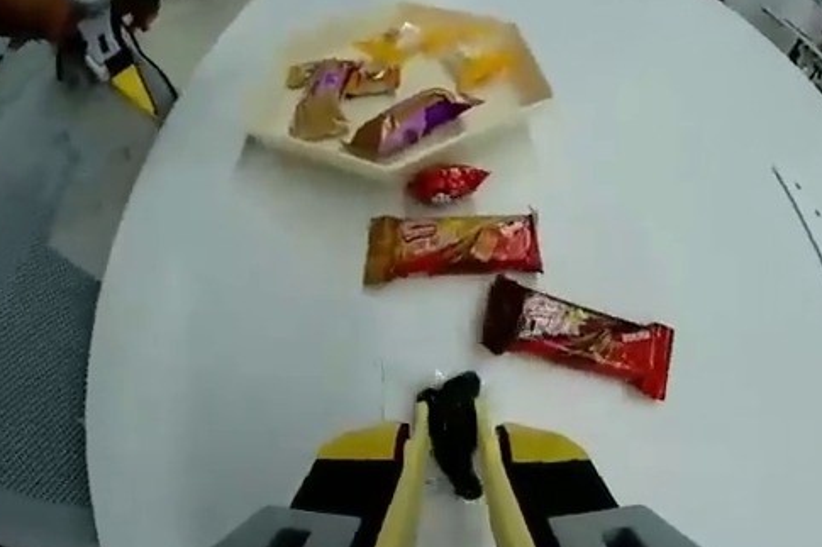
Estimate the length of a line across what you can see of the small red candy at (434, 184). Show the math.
Actual span ≈ 3.7 cm
Edge pixels: (409, 184), (480, 184)
Apparent span = 480 - 409 = 71 px
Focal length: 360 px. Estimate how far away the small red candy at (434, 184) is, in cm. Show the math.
Distance from the camera = focal length * actual span / apparent span = 360 * 3.7 / 71 = 18.8 cm
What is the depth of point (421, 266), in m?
0.165
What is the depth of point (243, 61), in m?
0.277
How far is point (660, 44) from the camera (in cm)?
32.8
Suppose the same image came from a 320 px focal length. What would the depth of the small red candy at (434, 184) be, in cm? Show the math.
Distance from the camera = focal length * actual span / apparent span = 320 * 3.7 / 71 = 16.7 cm
